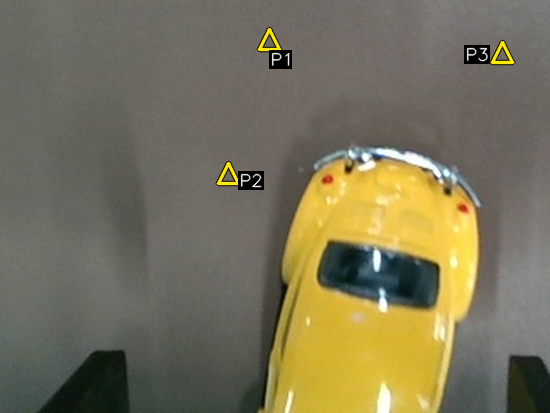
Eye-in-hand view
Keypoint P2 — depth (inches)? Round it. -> 7
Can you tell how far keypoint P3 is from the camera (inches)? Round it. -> 6
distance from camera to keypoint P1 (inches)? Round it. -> 6
